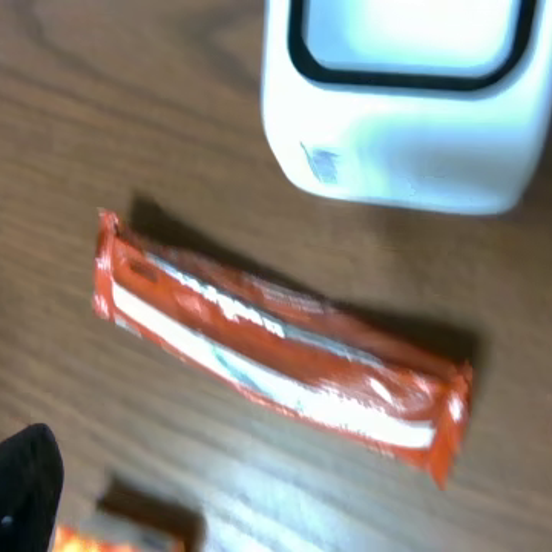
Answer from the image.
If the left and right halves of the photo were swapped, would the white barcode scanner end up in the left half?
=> Yes.
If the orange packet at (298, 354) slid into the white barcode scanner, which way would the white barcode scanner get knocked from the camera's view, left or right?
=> Right.
